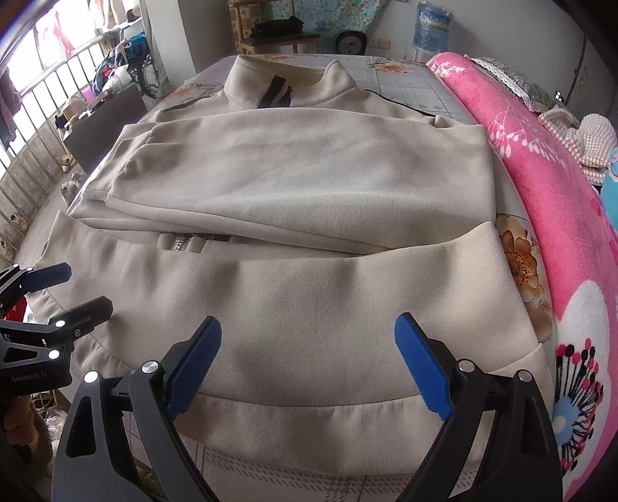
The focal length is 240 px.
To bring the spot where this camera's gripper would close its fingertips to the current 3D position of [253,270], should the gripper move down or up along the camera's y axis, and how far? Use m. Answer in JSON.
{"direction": "up", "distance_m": 0.027}

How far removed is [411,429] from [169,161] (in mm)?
295

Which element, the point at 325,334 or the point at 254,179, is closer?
the point at 325,334

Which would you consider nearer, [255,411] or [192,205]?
[255,411]

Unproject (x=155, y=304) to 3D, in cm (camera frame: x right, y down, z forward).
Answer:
(-9.8, 3.2, 13.1)

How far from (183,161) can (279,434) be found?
245 millimetres

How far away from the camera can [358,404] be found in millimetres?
103

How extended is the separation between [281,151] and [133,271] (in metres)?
0.16

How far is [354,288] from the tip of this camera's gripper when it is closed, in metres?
0.03

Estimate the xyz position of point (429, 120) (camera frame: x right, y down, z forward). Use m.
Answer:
(0.143, -0.156, 0.215)

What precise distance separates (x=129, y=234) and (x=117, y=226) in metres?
0.03

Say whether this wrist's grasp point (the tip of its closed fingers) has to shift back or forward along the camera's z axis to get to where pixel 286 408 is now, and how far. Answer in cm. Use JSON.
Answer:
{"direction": "back", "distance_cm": 2.8}

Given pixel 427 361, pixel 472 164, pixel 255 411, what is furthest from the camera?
pixel 472 164

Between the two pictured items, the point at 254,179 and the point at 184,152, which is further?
the point at 184,152

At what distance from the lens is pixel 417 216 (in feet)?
0.44

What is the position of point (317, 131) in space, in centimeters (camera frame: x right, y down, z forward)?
(1.0, -11.2, 19.5)

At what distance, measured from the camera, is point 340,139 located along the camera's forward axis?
0.19 m

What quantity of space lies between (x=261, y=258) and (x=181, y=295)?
0.185ft

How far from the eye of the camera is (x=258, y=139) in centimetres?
20.0

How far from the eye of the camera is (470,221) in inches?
5.20

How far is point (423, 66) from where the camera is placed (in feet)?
1.25

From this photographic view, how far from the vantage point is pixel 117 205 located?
0.564ft

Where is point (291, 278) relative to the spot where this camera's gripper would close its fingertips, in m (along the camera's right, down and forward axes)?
(-0.010, -0.023, 0.007)

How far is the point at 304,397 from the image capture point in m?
0.11

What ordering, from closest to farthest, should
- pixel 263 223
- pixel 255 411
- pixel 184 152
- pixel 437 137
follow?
pixel 255 411 → pixel 263 223 → pixel 437 137 → pixel 184 152

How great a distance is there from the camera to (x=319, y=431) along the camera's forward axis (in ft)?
0.31

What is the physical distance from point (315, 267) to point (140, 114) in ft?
5.12
